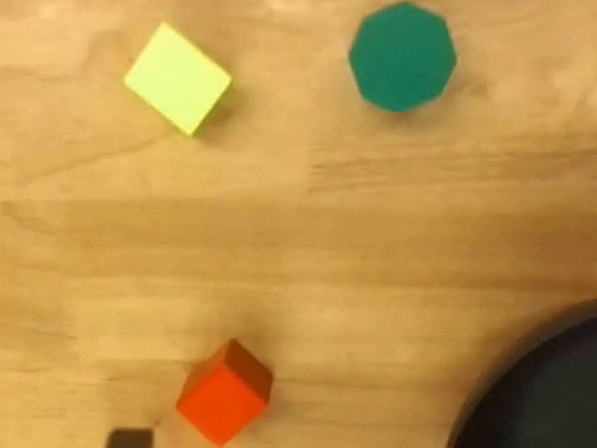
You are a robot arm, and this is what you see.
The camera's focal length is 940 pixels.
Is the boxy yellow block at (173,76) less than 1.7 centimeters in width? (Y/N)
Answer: N
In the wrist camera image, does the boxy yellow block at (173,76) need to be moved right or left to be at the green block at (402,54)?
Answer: right
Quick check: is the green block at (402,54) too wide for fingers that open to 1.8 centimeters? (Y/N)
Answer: Y
